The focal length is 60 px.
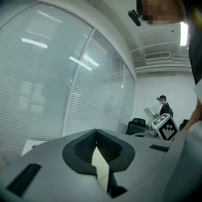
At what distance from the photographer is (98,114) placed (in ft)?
2.522

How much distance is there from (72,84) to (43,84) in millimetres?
242

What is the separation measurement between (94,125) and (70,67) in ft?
2.348

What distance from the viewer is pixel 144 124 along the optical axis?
1054mm

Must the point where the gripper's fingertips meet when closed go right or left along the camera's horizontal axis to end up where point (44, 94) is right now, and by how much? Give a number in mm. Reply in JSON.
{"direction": "left", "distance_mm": 421}

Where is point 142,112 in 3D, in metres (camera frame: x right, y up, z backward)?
(1.425, -0.376, -1.805)

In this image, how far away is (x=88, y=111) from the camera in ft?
2.137

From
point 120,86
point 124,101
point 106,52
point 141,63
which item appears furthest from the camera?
point 141,63

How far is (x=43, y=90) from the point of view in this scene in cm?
32.8

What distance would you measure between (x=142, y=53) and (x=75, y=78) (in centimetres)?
263.6

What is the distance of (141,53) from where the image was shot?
1.640m

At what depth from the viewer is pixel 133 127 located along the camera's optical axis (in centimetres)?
125.1

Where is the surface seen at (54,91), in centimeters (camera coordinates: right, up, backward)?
(-36.7, 7.2, -39.6)

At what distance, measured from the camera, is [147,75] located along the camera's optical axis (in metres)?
1.966

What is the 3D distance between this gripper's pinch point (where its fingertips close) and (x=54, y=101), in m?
0.471

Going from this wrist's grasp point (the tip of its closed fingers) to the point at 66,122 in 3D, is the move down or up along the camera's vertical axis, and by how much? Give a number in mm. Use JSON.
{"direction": "down", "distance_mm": 141}

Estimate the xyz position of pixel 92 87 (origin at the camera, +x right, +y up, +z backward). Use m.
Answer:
(-0.097, 0.164, -0.676)

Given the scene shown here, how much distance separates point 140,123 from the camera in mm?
1156

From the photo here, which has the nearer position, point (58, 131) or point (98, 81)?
point (58, 131)

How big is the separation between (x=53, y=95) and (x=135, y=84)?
7.876 ft

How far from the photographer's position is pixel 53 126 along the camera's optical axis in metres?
0.386

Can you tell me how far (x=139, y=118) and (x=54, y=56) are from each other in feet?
5.604

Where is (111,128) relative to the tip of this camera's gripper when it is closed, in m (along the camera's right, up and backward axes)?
(0.189, -0.440, -0.907)

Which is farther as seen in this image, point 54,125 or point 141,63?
point 141,63

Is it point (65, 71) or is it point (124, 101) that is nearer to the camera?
point (65, 71)

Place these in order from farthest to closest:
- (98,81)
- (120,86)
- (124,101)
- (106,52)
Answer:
(124,101) > (120,86) > (106,52) > (98,81)

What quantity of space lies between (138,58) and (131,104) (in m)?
1.820
